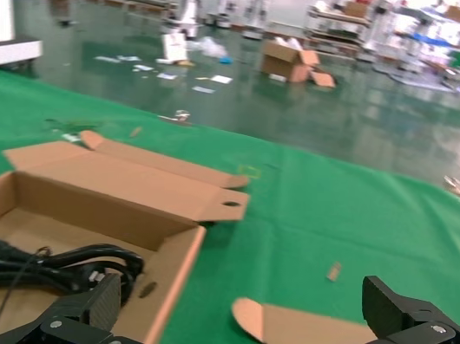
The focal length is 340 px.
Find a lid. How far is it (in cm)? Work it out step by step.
Position in the image: (147, 187)
Edges: (13, 149), (243, 215)
Span in pixels = √((243 − 13)² + (215 − 149)²) = 239 px
Real span ≈ 31.7 cm
Distance = focal length × real span / span in pixels = 340 × 31.7 / 239 = 45.1 cm
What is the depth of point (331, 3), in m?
5.391
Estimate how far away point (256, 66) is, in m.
4.508
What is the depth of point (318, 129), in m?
3.014
